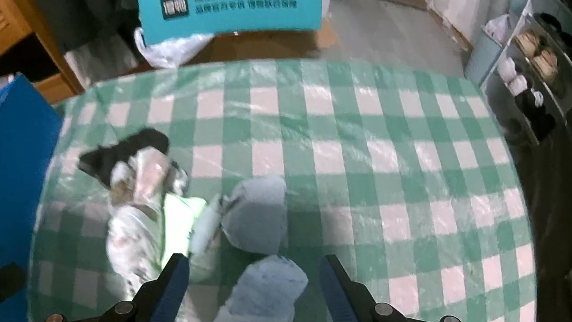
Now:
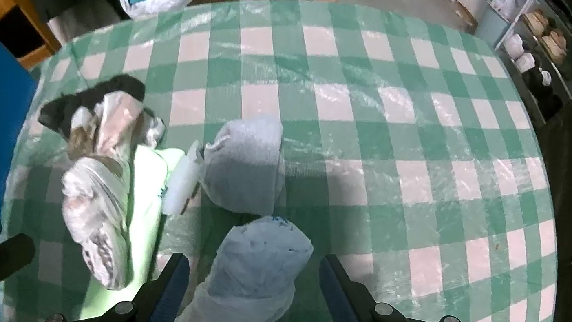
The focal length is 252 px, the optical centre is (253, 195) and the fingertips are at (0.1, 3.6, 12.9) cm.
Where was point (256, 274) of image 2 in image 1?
[266, 298]
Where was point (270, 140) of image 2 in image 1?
[276, 195]
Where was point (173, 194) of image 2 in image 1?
[199, 236]
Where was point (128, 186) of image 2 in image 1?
[161, 228]
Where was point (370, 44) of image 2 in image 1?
[362, 100]
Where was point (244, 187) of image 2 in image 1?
[255, 232]
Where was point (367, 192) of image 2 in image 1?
[354, 233]
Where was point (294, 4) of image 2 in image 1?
[297, 64]
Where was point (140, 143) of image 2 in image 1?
[167, 191]
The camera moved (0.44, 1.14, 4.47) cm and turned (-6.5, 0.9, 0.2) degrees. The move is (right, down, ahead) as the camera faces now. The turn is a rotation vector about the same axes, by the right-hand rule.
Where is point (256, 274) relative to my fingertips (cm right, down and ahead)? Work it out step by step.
Match in image 1: (266, 298)
Lens distortion: small
Corrected for the turn = (266, 298) rotated by (6.5, -0.9, -0.2) degrees = (262, 266)
Parallax in y = 266 - 274 = -8 px, too small to triangulate
Depth by eye: about 10.4 cm
Right of the camera = (x - centre x) * depth / focal length = (256 - 253) * 10.4 / 252 = 0.1 cm
Down from the camera = (y - centre y) * depth / focal length = (274 - 195) * 10.4 / 252 = 3.3 cm
Offset = (right, down, depth) - fingertips = (0.1, 3.3, 10.4) - (0.1, 3.6, 12.9) = (0.0, -0.3, -2.5) cm
Between the fingers? yes
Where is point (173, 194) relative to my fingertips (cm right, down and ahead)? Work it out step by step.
Match in image 1: (199, 236)
Lens distortion: small
Corrected for the turn = (199, 236) rotated by (6.5, -0.9, -0.2) degrees = (196, 207)
Parallax in x = 196 - 173 = 23 px
Pixels from centre = 196 - 253 = -57 px
Depth = (focal length * move right - pixels from centre * move ahead) / parallax = (252 * 0.44 - (-57) * 4.47) / 23 = (110.88 - (-254.79)) / 23 = 365.67 / 23 = 15.9 cm
Right of the camera: about -5.2 cm
Down from the camera: about -0.1 cm
Offset = (right, down, depth) - fingertips = (-5.2, -0.1, 15.9) - (0.1, 3.6, 12.9) = (-5.3, -3.7, 3.0) cm
Between the fingers? no
